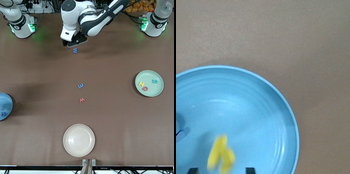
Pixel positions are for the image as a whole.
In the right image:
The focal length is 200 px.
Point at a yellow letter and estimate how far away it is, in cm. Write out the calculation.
Position in the image: (224, 157)
Endpoints: (210, 151), (234, 160)
Size in the image = √((234 − 210)² + (160 − 151)²) = 26 px
Physical size ≈ 3.3 cm
Depth = focal length × physical size / size in the image = 200 × 3.3 / 26 = 25.4 cm
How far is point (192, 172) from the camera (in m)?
0.150
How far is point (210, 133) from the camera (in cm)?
23.8
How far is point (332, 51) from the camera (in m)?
0.262
